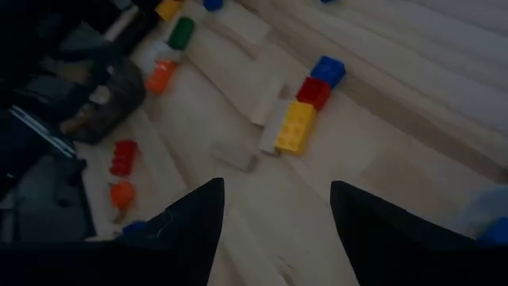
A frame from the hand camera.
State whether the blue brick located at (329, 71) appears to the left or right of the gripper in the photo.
right
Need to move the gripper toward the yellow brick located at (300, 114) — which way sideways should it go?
right
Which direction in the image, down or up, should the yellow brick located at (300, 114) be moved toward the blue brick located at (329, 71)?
up
